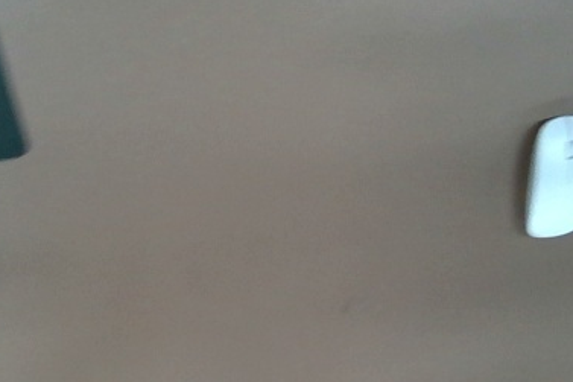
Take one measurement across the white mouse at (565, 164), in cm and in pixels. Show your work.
True size ≈ 10.8 cm
Endpoints: (559, 234), (570, 116)
Apparent size = √((570 − 559)² + (234 − 116)²) = 119 px
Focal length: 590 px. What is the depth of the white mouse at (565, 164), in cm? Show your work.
Distance = focal length × true size / apparent size = 590 × 10.8 / 119 = 53.5 cm
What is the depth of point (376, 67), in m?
0.49
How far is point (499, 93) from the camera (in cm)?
50.5
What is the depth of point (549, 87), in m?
0.51
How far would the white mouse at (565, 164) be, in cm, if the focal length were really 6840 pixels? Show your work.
Distance = focal length × true size / apparent size = 6840 × 10.8 / 119 = 620.8 cm
